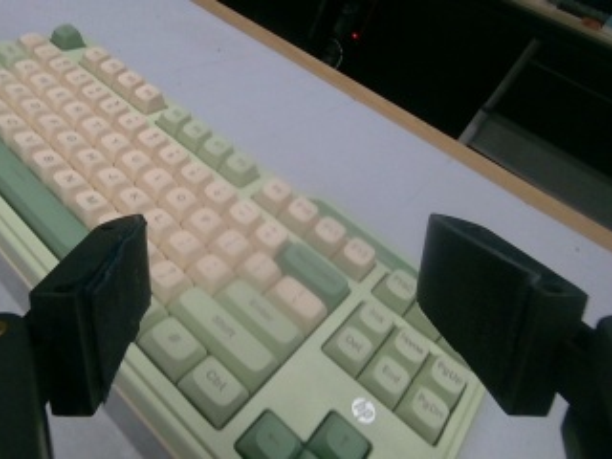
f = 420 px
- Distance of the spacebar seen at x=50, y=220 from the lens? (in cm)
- About 19.0 centimeters.
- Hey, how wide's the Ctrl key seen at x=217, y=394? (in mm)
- Approximately 21 millimeters.
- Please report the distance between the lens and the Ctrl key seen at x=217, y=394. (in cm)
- The camera is 15.3 centimeters from the Ctrl key seen at x=217, y=394.
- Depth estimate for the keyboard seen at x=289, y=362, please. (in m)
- 0.175 meters, roughly.
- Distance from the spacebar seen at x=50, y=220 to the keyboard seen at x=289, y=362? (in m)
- Estimated: 0.124 meters.
